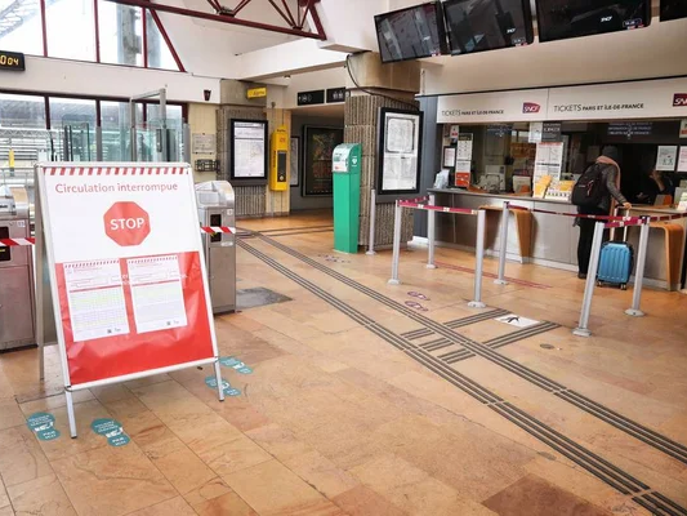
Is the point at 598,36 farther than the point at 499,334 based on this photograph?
Yes

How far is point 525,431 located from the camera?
3.26 metres

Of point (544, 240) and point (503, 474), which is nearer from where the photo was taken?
point (503, 474)

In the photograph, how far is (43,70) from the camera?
369 inches

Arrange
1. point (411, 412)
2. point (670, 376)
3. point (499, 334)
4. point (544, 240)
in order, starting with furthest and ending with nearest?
point (544, 240)
point (499, 334)
point (670, 376)
point (411, 412)

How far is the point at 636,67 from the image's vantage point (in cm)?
695

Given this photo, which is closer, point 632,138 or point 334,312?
point 334,312

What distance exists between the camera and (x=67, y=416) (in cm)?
320

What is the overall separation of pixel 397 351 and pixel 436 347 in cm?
35

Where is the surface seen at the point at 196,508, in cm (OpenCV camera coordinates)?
(-64, 110, 244)

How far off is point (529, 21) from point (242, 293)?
4.17 m

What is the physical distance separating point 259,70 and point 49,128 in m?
3.98

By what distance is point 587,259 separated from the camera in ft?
24.2

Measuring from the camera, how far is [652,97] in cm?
684

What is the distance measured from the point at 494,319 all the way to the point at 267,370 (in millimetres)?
2490

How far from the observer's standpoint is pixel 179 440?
301 cm

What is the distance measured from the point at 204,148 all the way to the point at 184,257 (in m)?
8.67

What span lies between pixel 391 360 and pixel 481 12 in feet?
13.6

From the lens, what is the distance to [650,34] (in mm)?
6807

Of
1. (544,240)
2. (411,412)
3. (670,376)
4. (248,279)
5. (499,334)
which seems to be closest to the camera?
(411,412)

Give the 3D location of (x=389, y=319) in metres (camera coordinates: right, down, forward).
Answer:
(0.44, 0.58, 5.34)

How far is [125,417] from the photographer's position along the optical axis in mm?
3262

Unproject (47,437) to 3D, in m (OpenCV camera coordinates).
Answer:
(-1.60, 0.97, 2.98)
